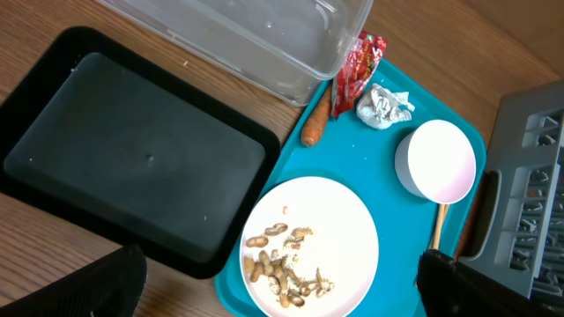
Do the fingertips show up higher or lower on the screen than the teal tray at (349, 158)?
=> The fingertips are lower in the picture.
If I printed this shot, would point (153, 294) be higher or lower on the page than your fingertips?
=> In the shot, point (153, 294) appears lower than the fingertips.
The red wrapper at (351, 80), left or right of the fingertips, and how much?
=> 9.6 cm right, roughly.
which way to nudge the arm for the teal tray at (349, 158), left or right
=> Going by the photo, right.
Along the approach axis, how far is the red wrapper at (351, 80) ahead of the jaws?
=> 34.0 cm ahead.
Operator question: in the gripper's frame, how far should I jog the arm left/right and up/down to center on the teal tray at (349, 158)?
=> It's 9.6 cm right and 11.0 cm down in the gripper's frame.
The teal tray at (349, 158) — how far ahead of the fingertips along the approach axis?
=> 30.1 cm more.
